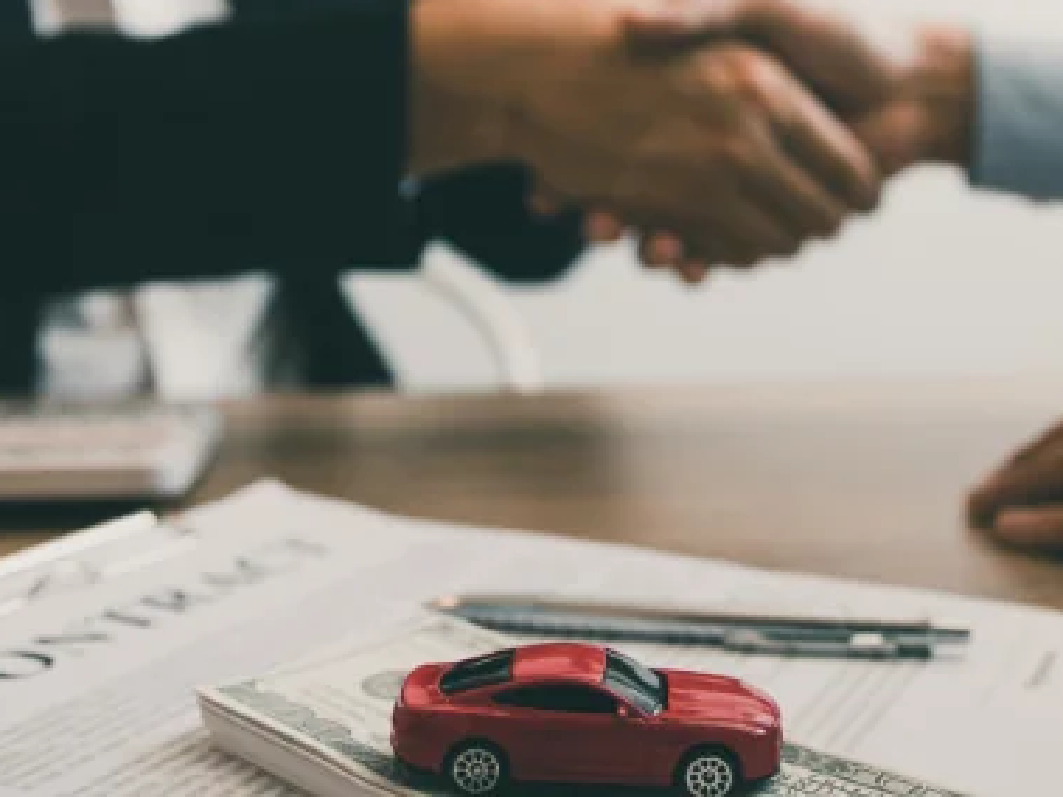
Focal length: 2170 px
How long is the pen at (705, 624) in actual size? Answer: about 14.2 cm
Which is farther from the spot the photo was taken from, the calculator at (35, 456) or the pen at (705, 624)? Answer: the calculator
